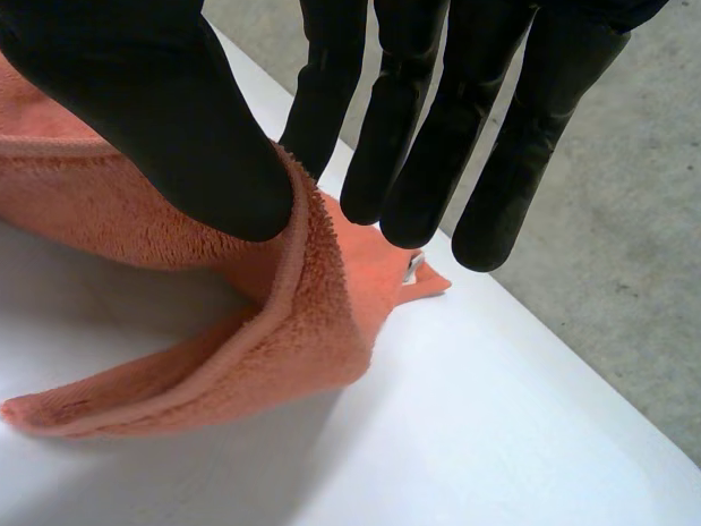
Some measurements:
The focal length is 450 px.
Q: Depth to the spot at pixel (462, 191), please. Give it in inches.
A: 26.0 inches
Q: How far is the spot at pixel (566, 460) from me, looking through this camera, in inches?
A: 14.3 inches
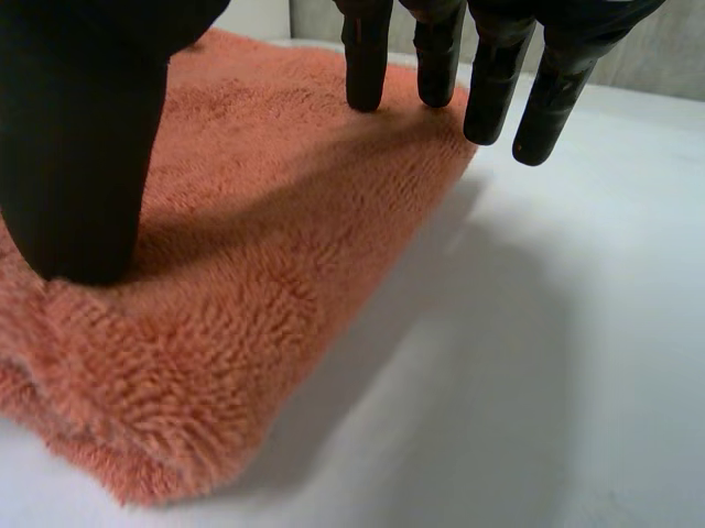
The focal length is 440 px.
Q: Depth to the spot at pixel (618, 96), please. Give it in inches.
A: 18.2 inches
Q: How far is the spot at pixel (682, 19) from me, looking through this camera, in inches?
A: 18.0 inches
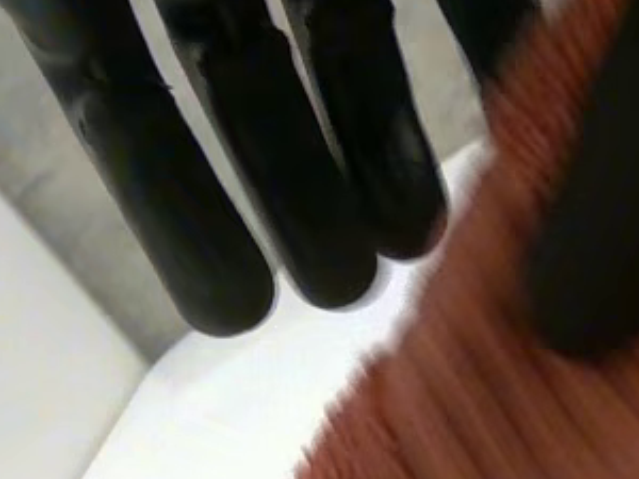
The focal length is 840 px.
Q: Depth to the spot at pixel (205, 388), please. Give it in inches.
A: 17.3 inches
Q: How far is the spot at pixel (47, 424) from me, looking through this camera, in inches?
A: 17.9 inches
